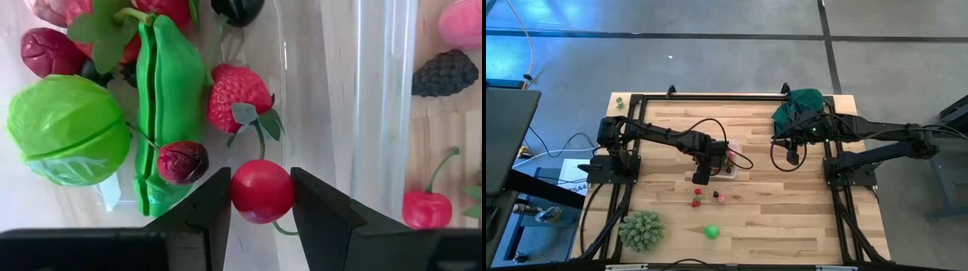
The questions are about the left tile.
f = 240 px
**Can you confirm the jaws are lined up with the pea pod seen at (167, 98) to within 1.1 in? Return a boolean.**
False

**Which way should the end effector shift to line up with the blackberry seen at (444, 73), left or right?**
Right.

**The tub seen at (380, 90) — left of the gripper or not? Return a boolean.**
False

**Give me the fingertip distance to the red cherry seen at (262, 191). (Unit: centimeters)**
2.1 cm.

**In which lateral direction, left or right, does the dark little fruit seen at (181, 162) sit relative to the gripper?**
Left.

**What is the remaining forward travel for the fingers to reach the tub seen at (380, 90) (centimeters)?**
3.9 cm.

